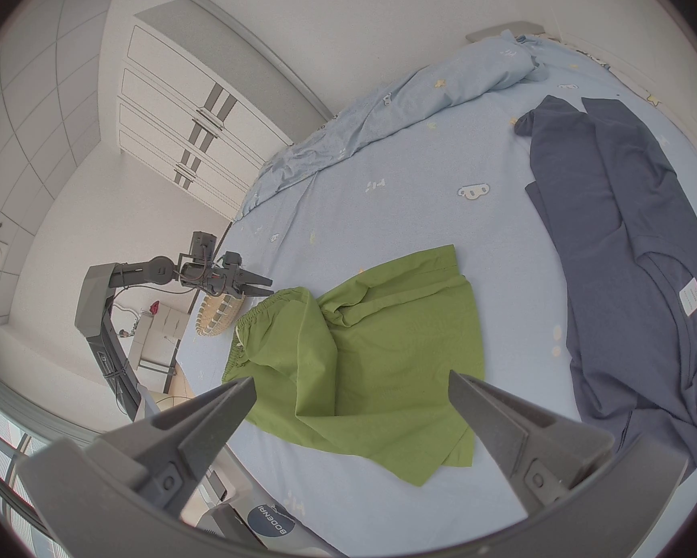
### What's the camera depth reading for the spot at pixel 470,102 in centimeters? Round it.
38 centimeters.

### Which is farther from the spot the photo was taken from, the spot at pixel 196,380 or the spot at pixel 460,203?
The spot at pixel 196,380 is farther.

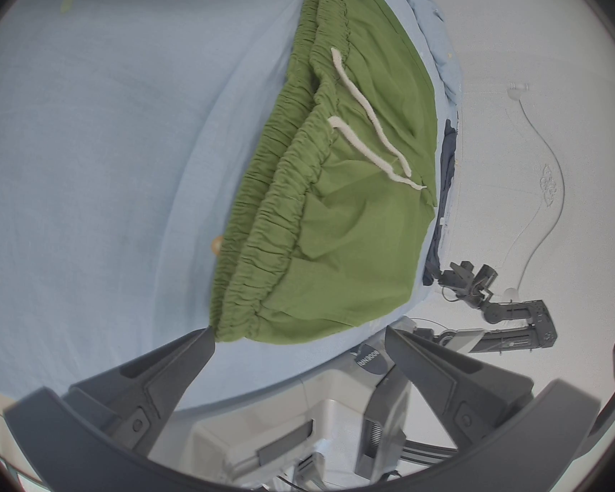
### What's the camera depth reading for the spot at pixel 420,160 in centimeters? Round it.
25 centimeters.

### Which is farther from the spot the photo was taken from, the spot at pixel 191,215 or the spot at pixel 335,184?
The spot at pixel 335,184 is farther.

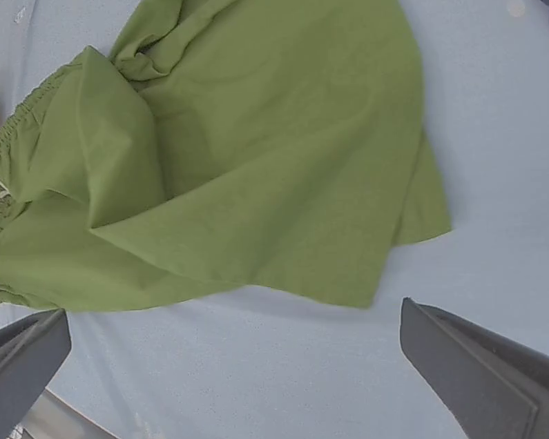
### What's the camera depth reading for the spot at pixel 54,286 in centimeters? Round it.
31 centimeters.

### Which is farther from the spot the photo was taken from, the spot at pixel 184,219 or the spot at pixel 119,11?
The spot at pixel 119,11 is farther.

